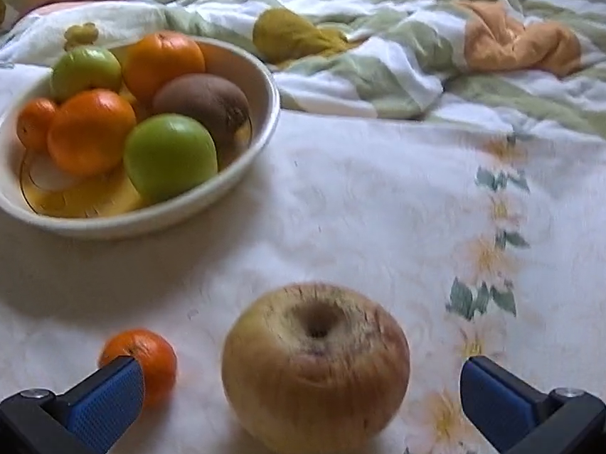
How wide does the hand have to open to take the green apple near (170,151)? 1.9 inches
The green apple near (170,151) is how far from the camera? 10.4 inches
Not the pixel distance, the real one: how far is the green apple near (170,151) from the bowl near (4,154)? 5.3 inches
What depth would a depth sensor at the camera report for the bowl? 12.1 inches
